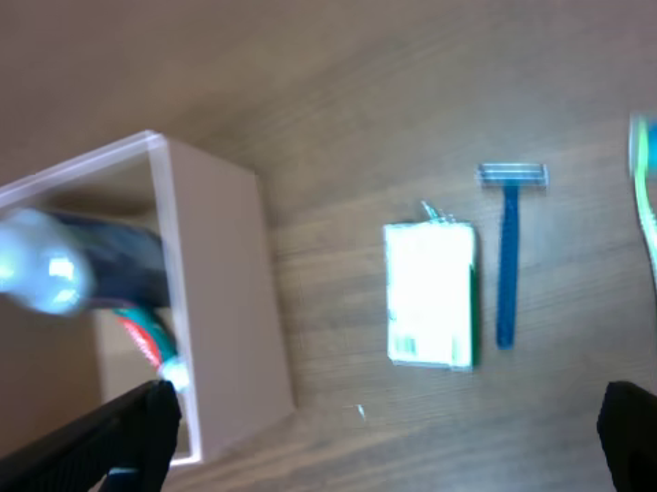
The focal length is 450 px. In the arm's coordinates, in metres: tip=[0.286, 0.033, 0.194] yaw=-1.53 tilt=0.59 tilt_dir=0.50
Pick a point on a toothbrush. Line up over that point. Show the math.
Toothbrush: at (649, 130)
Going straight down, the gripper lands at: (468, 328)
Offset right in the image ≈ 0.109 m
Offset up in the image ≈ 0.120 m
Image right, in the arm's axes = (cos(yaw), sin(yaw)) = (cos(-1.53), sin(-1.53)) = (0.041, -0.999)
Image up, in the arm's axes = (-sin(yaw), cos(yaw)) = (0.999, 0.041)
Move = offset right × image right + offset up × image up = 0.109 × (0.041, -0.999) + 0.120 × (0.999, 0.041) = (0.124, -0.104) m
New position = tip + move = (0.286, 0.033) + (0.124, -0.104) = (0.410, -0.071) m
Length of the move = √(0.124² + (-0.104)²) = 0.162 m
Lined up before moving (within 0.02 m)? 0.162 ≥ 0.02, so no
